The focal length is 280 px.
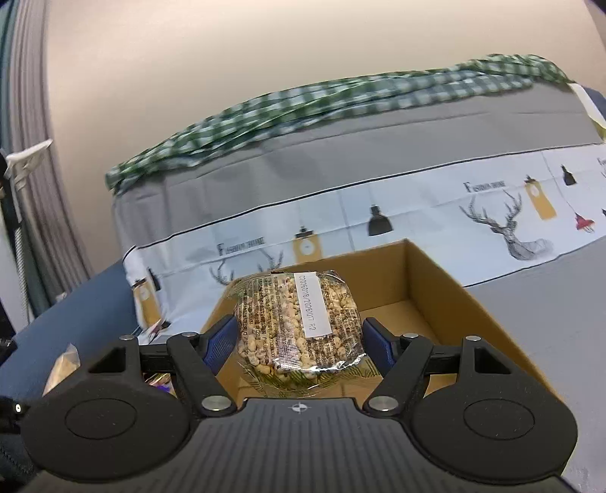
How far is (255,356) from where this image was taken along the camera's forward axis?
0.117m

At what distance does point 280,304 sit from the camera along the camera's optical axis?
13.3 cm

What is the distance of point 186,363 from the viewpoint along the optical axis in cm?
7.4

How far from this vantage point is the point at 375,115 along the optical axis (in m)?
0.614

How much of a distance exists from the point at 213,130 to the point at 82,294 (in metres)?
0.504

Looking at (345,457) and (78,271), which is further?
(78,271)

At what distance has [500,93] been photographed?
0.567 metres

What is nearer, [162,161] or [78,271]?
[162,161]

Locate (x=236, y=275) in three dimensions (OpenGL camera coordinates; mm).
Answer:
(-147, -51, -661)

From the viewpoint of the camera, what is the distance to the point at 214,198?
0.662 m

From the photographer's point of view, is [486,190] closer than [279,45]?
Yes

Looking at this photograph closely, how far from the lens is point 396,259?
407mm

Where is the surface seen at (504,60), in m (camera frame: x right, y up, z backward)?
(0.661, 0.623, -0.566)

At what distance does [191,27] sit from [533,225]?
3.837ft

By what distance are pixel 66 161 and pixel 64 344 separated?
2.946 feet

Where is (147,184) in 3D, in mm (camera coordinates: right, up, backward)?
(-409, 186, -672)

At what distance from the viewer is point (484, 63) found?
57.9 cm

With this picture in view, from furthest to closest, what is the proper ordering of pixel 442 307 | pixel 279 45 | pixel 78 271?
pixel 78 271 > pixel 279 45 > pixel 442 307

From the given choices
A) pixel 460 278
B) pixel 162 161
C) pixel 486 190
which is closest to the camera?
pixel 460 278

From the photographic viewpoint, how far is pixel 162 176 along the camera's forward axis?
0.667 m

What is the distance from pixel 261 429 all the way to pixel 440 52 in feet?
3.439

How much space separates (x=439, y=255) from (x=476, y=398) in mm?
561

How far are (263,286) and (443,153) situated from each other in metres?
0.635
